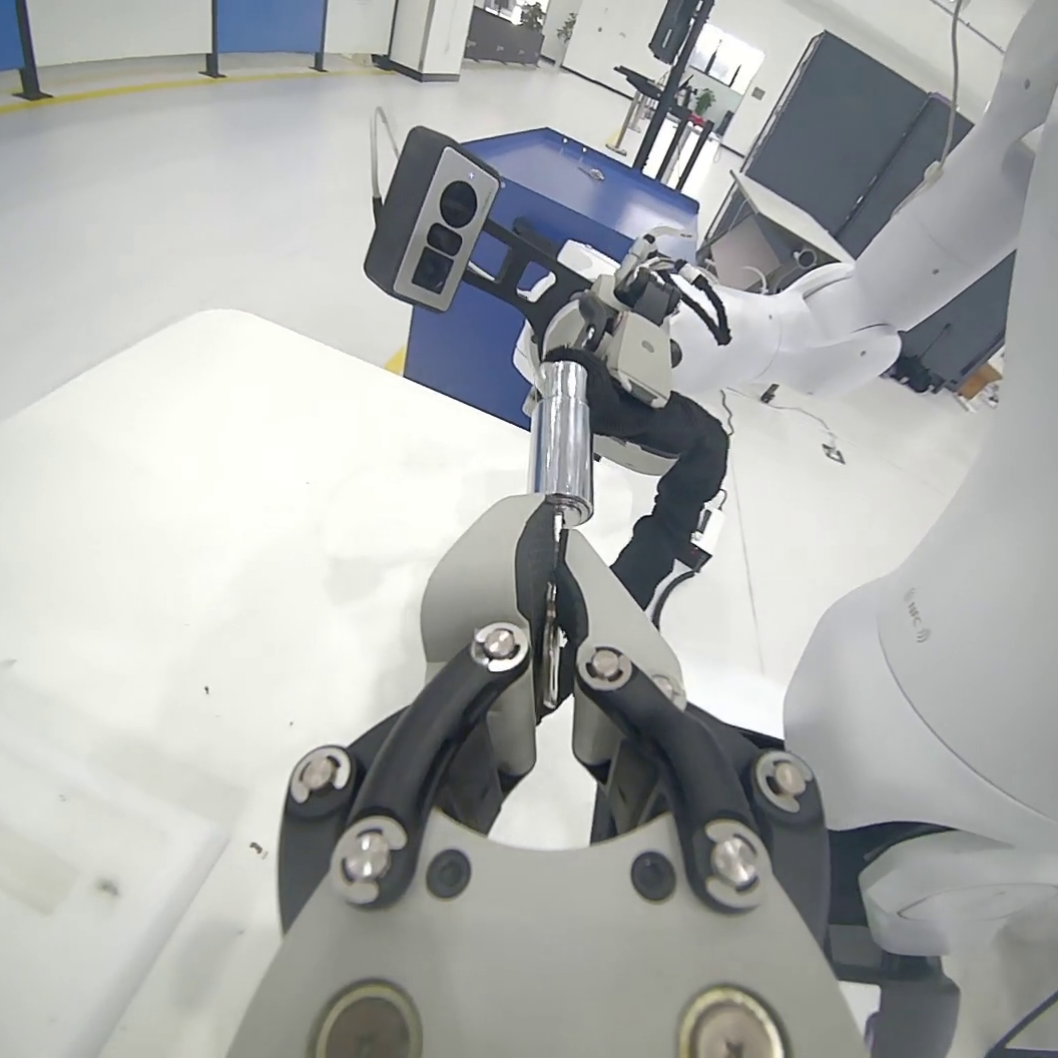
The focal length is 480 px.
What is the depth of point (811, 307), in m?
0.42
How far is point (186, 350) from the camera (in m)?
0.52
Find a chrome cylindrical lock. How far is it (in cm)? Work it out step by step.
Pixel: (562, 445)
Opposite edges: (530, 444), (592, 444)
Span in the image = 592 - 530 = 62 px
True span ≈ 1.9 cm
Distance = focal length × true span / span in the image = 480 × 1.9 / 62 = 14.7 cm
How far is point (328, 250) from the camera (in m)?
1.97
